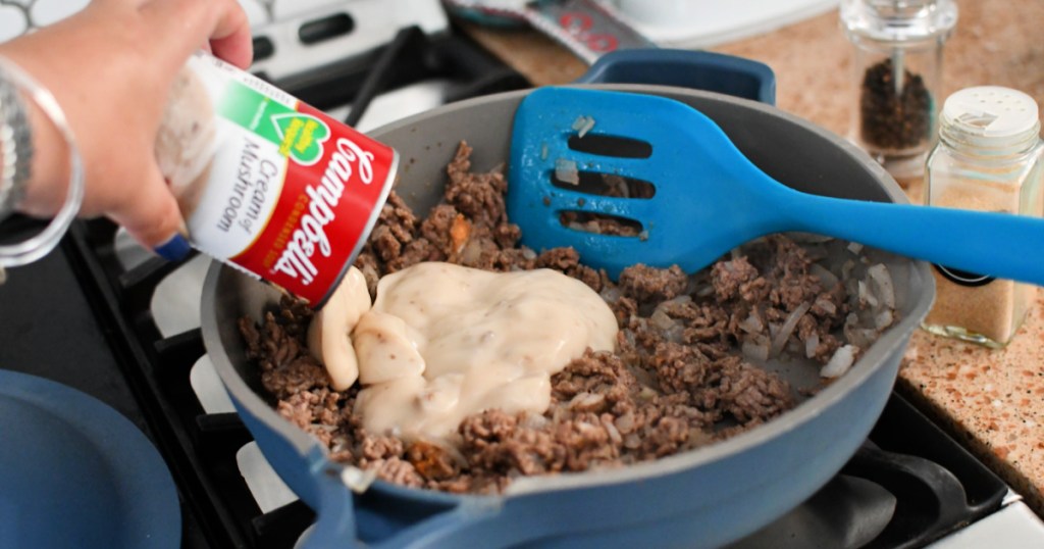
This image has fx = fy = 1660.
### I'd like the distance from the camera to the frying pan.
around 20.2 inches

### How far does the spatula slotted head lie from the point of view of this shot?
around 27.2 inches

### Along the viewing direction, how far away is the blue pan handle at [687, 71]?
around 29.0 inches

